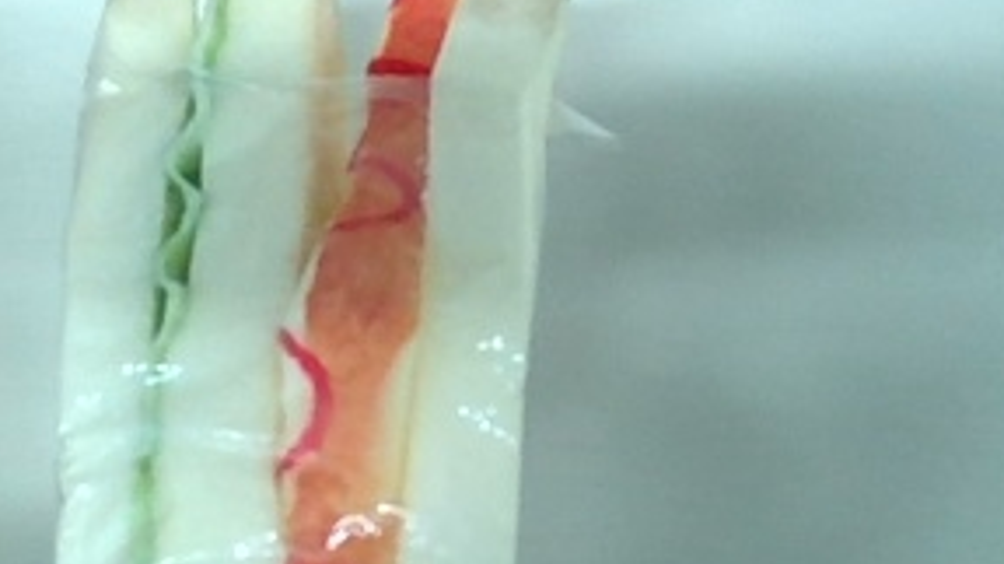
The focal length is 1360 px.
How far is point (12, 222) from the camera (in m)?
0.23
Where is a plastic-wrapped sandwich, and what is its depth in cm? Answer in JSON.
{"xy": [302, 239], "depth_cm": 11.4}
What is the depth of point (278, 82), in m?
0.12
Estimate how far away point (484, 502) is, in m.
0.11
